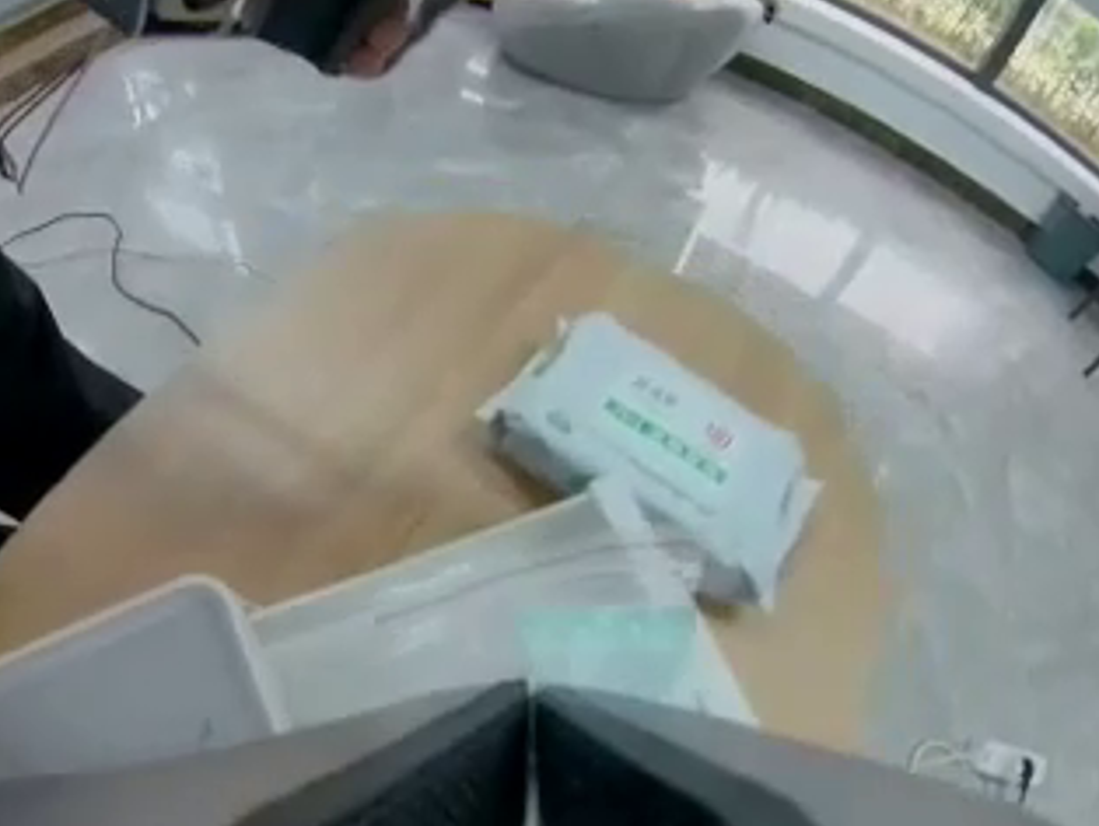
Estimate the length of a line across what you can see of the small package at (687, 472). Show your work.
Physical size ≈ 19.9 cm
Edges: (531, 361), (790, 546)
Size in the image = sqrt((790 - 531)^2 + (546 - 361)^2) = 318 px
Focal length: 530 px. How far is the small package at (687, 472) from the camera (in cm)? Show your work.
Depth = focal length * physical size / size in the image = 530 * 19.9 / 318 = 33.2 cm
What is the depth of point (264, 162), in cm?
120.5
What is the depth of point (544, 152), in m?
1.404
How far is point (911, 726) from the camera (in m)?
0.743
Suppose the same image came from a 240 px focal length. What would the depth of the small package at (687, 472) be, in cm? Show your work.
Depth = focal length * physical size / size in the image = 240 * 19.9 / 318 = 15.0 cm
